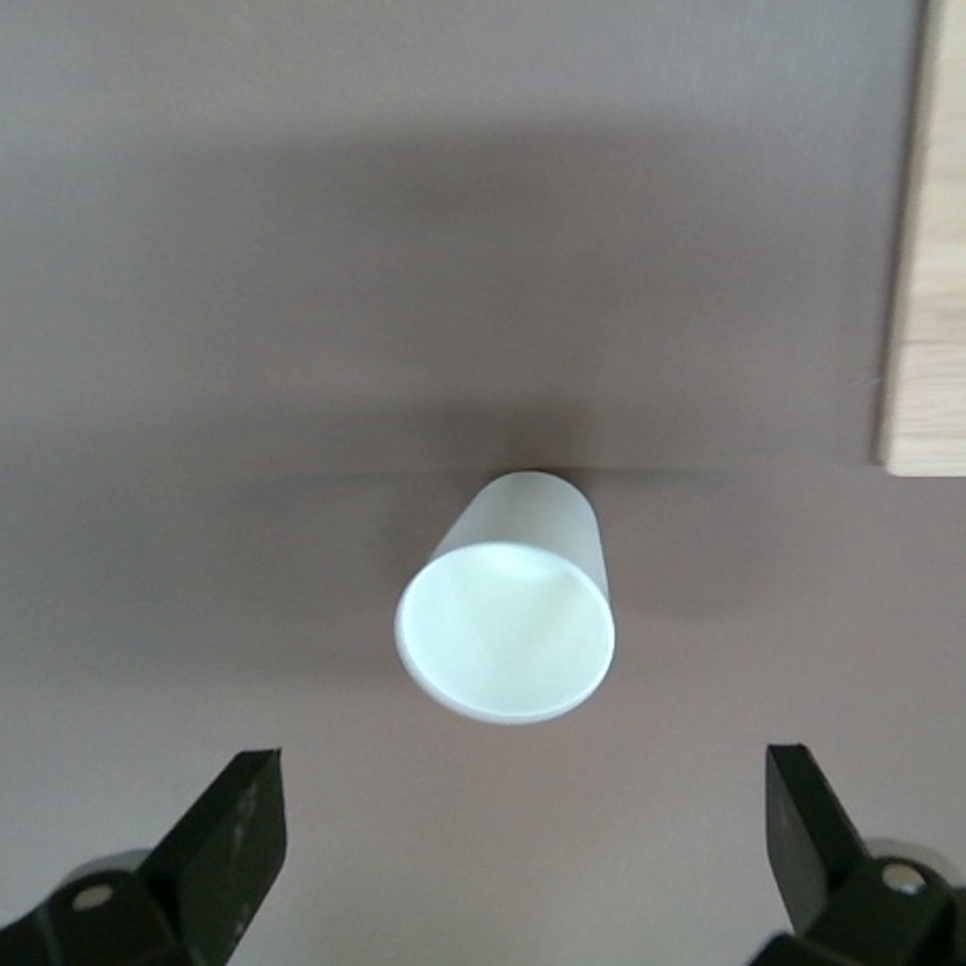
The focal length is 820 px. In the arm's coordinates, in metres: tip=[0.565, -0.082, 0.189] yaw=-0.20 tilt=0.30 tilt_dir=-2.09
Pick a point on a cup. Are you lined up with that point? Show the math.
Cup: at (496, 664)
Going straight down, the gripper lands at: (591, 424)
Gap right in the image ≈ -0.034 m
Gap up in the image ≈ -0.080 m
Image right, in the arm's axes = (cos(yaw), sin(yaw)) = (cos(-0.20), sin(-0.20)) = (0.980, -0.199)
Image up, in the arm's axes = (-sin(yaw), cos(yaw)) = (0.199, 0.980)
Move = gap right × image right + gap up × image up = -0.034 × (0.980, -0.199) + (-0.080) × (0.199, 0.980) = (-0.049, -0.072) m
Target = tip + move = (0.565, -0.082) + (-0.049, -0.072) = (0.516, -0.154) m
Distance to move = √((-0.049)² + (-0.072)²) = 0.087 m
Lined up (within 0.02 m)? 0.087 ≥ 0.02, so no
